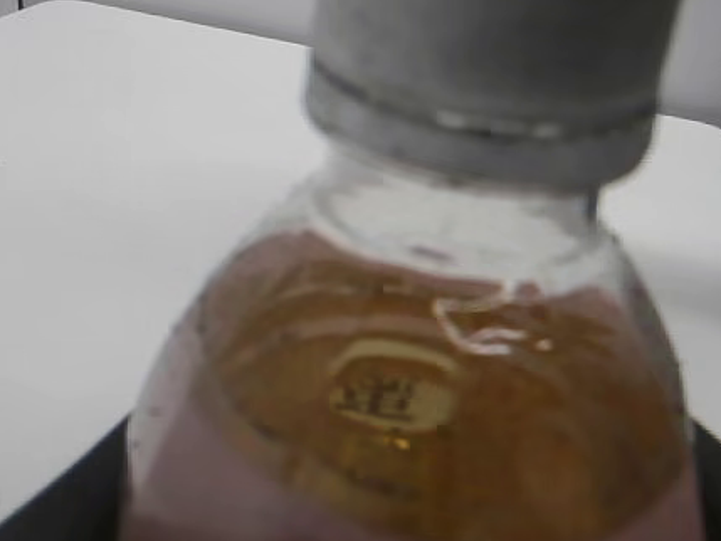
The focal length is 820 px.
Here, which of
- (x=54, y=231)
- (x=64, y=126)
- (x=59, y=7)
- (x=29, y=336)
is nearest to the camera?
(x=29, y=336)

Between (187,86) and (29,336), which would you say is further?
(187,86)

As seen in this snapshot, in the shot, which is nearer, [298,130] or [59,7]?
[298,130]

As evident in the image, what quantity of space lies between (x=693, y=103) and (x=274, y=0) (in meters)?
0.335

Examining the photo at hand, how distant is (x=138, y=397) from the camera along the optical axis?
0.301m

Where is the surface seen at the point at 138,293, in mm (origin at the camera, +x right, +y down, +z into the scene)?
(-94, 9, 356)

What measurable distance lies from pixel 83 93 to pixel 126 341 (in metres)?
0.265

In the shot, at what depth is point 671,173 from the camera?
1.708ft

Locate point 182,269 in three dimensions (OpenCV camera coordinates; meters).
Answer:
(-0.080, -0.001, 0.374)

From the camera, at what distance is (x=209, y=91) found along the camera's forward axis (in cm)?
56.1

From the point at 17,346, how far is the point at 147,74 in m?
0.304

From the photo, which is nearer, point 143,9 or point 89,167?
point 89,167

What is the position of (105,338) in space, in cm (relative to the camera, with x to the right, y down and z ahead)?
(-9.9, 2.6, 32.8)

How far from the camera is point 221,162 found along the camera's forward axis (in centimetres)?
47.0

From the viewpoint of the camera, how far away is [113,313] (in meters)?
0.342

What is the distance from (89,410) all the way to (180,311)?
0.213 ft

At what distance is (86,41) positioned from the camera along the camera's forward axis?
2.025ft

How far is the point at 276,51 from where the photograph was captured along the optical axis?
644 mm

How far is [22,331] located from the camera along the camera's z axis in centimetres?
32.6

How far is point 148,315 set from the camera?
1.125ft

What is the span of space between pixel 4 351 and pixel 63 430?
0.050 m

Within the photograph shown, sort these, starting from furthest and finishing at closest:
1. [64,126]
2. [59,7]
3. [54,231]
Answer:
[59,7] → [64,126] → [54,231]

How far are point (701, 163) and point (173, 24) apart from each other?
0.422m
